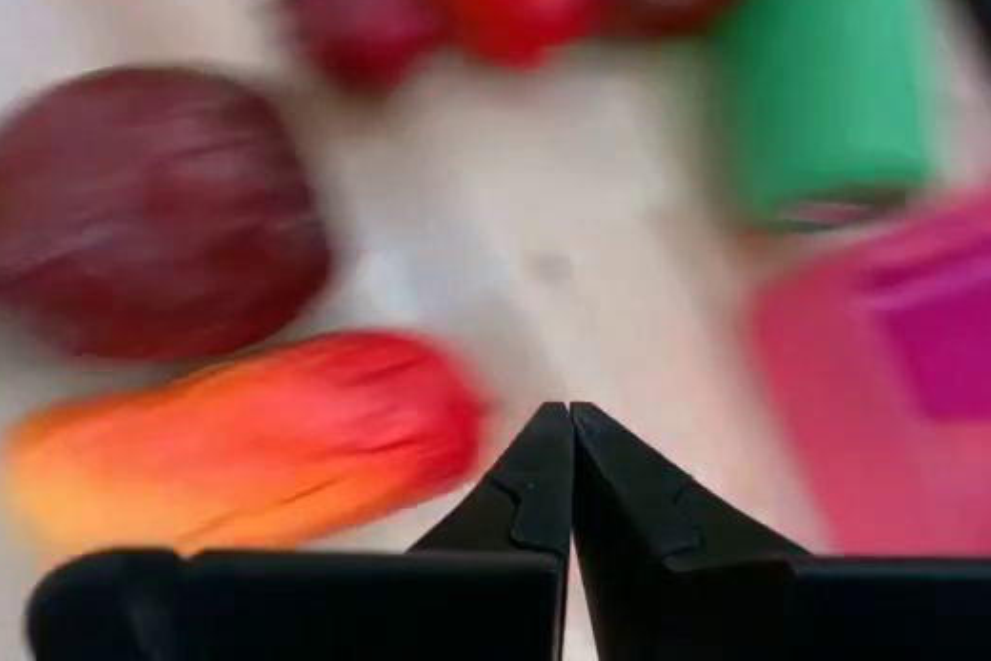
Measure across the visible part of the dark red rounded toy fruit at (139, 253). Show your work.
Real size ≈ 6.6 cm
Edge pixels: (139, 67), (139, 360)
Size in the image = 360 - 67 = 293 px
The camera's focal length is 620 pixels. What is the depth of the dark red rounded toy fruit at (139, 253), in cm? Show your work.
Distance from the camera = focal length × real size / size in the image = 620 × 6.6 / 293 = 14.0 cm
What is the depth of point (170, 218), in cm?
12.9
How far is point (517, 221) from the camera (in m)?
0.234
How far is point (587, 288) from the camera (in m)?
0.239
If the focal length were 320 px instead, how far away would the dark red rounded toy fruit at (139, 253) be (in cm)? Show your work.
Distance from the camera = focal length × real size / size in the image = 320 × 6.6 / 293 = 7.2 cm
